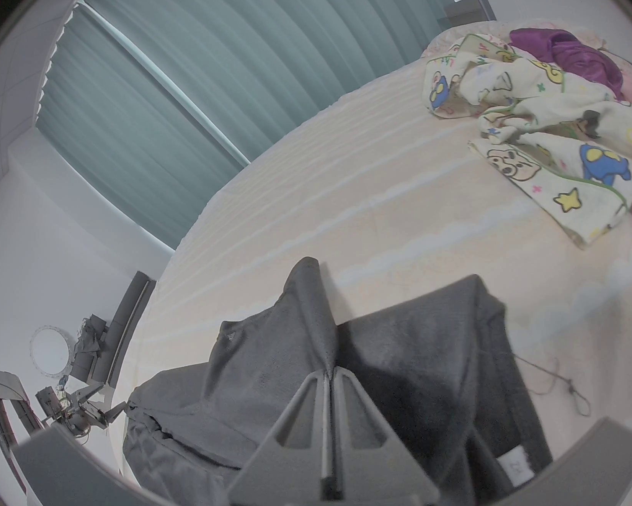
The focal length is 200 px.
From the camera, how far is point 505,218? Measure in cm. Leave out the unit.
10.0
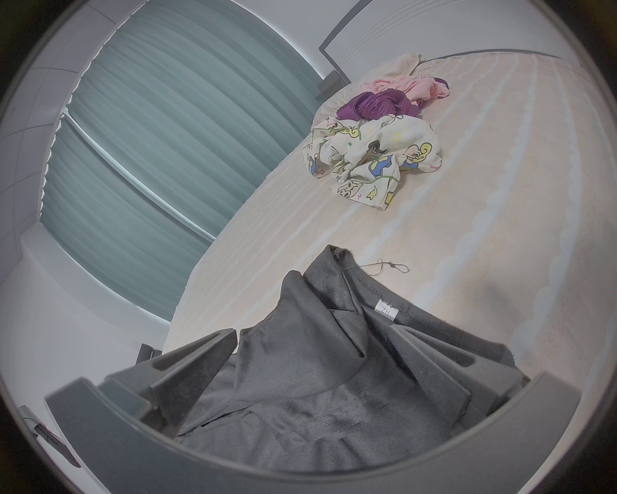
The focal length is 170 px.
From the camera, how far is point 310,300? Measure in cm. Leave out the unit.
15.6
